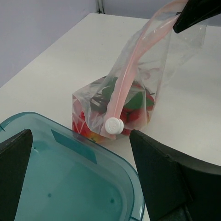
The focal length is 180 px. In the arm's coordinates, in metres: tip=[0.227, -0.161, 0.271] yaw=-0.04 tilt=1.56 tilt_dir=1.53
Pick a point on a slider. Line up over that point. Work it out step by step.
Slider: pixel (113, 125)
Going straight down, the gripper lands at: (115, 207)
Gap right in the image ~ 0.026 m
Gap up in the image ~ 0.026 m
Image right, in the arm's axes = (cos(yaw), sin(yaw)) = (cos(-0.04), sin(-0.04)) = (0.999, -0.040)
Image up, in the arm's axes = (-sin(yaw), cos(yaw)) = (0.040, 0.999)
Move = gap right * image right + gap up * image up = 0.026 * (0.999, -0.040) + 0.026 * (0.040, 0.999) = (0.027, 0.025) m
Target = tip + move = (0.227, -0.161) + (0.027, 0.025) = (0.254, -0.136) m
Length of the move = sqrt(0.027**2 + 0.025**2) = 0.037 m
Already lined up (within 0.02 m)? 0.037 >= 0.02, so no
